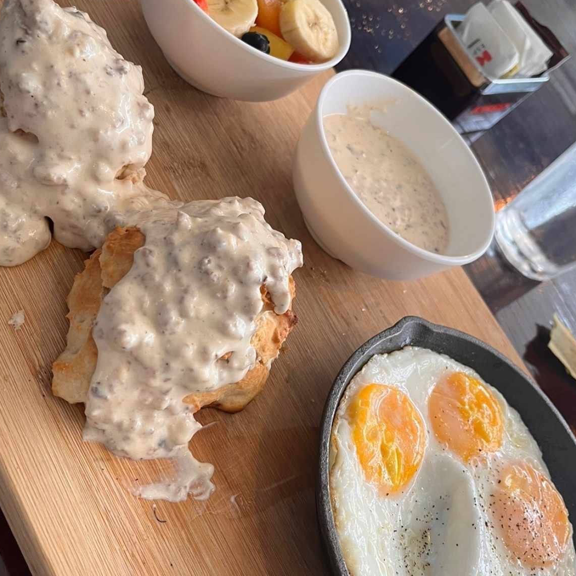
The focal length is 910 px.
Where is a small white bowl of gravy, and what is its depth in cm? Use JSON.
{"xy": [390, 180], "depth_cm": 50.2}
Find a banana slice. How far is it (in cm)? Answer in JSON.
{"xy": [229, 1], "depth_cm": 47.3}
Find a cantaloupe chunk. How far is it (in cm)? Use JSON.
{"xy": [268, 11], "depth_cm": 48.6}
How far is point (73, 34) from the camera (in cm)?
40.3
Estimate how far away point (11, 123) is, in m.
0.399
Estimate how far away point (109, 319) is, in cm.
38.6
